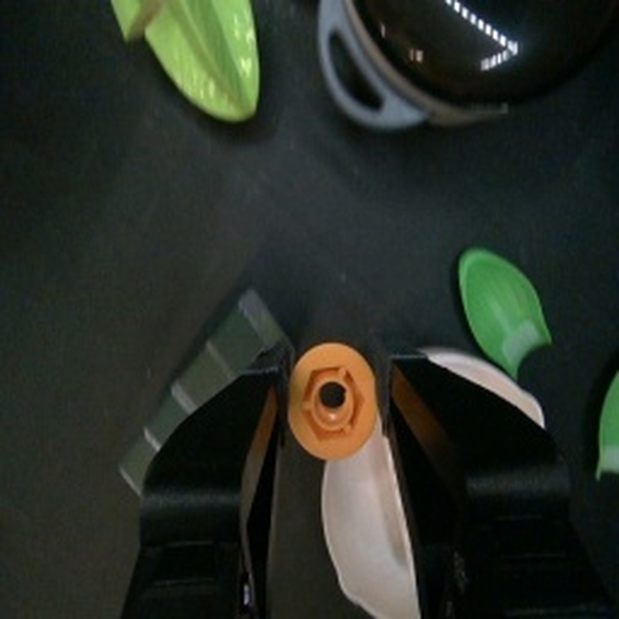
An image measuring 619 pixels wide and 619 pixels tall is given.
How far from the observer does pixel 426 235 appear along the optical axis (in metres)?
0.22

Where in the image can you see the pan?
(448, 44)

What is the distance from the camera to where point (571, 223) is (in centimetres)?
22.0

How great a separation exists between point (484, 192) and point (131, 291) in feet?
0.72

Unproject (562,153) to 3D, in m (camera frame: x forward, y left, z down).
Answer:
(0.217, -0.145, -0.067)

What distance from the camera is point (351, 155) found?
0.22m

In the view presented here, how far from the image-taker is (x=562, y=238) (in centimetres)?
22.1

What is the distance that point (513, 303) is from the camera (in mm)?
221

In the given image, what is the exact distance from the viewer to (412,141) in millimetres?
221

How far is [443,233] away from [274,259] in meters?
0.10

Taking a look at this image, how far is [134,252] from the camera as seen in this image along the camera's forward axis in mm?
233

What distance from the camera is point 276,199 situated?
0.23 m

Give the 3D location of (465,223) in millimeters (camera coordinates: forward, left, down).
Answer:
(223, -91, -37)

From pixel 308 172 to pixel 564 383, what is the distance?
18.2 cm

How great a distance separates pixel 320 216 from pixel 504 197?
0.354 ft

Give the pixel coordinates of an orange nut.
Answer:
[327,400]
